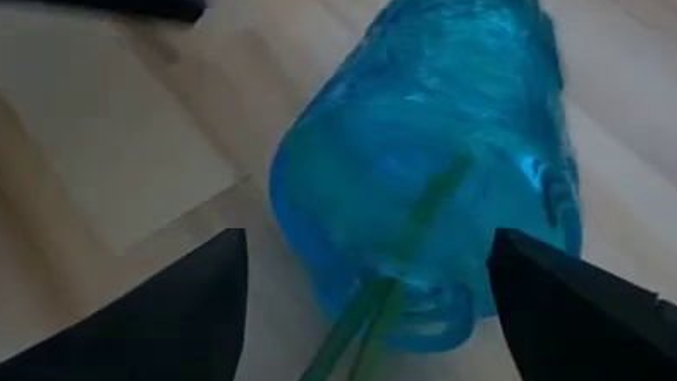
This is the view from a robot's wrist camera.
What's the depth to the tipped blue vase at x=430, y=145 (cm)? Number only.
11.4
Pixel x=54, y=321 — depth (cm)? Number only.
13.8
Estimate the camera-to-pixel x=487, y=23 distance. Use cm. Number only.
13.4
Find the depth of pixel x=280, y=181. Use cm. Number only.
12.7
